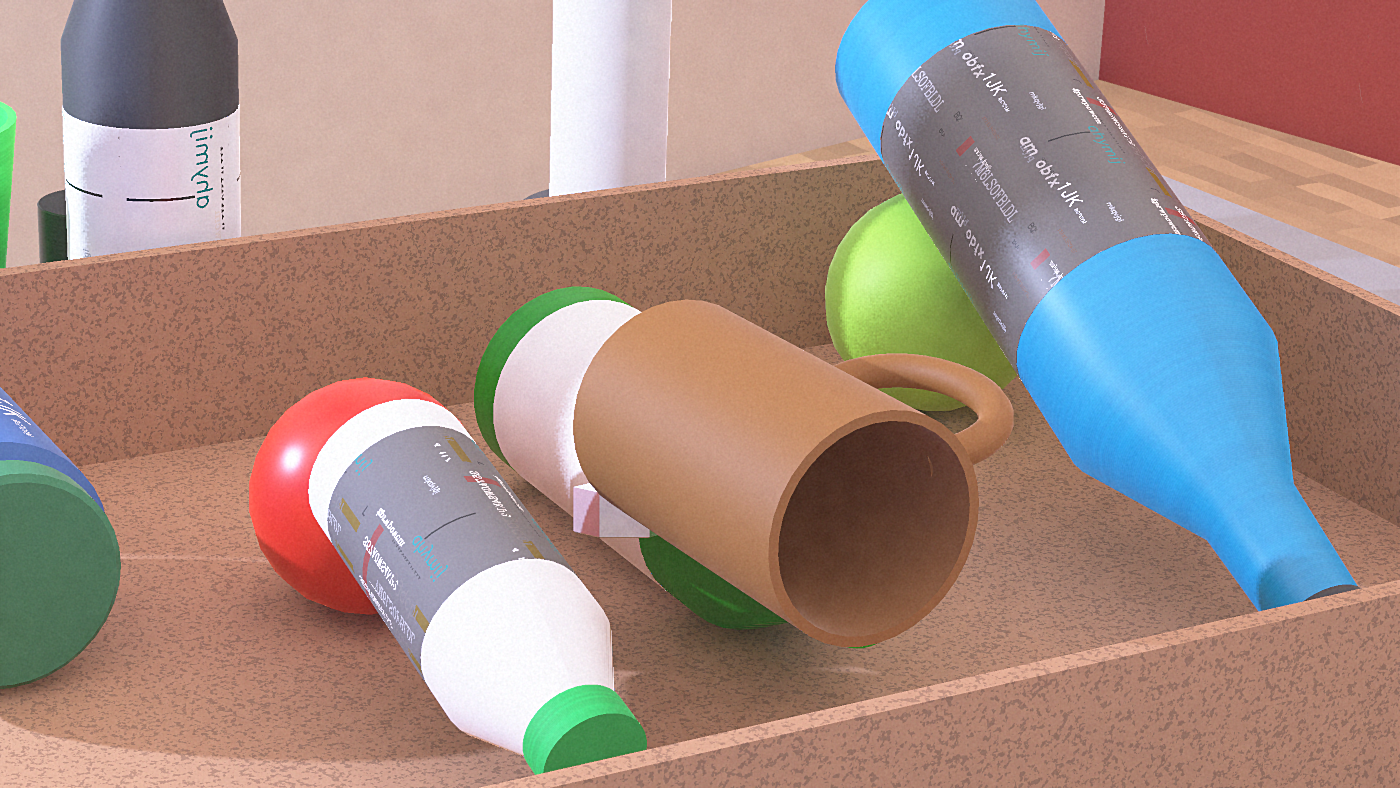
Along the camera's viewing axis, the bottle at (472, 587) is 33.8 inches out.
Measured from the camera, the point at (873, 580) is 34.8 inches away.
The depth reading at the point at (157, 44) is 42.1 inches.
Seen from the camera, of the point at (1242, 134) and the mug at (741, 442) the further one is the point at (1242, 134).
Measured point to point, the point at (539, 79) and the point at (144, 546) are 125.6 inches apart.
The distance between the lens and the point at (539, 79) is 164.9 inches.
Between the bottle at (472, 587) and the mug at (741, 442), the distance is 3.2 inches.
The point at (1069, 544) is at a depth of 41.8 inches.
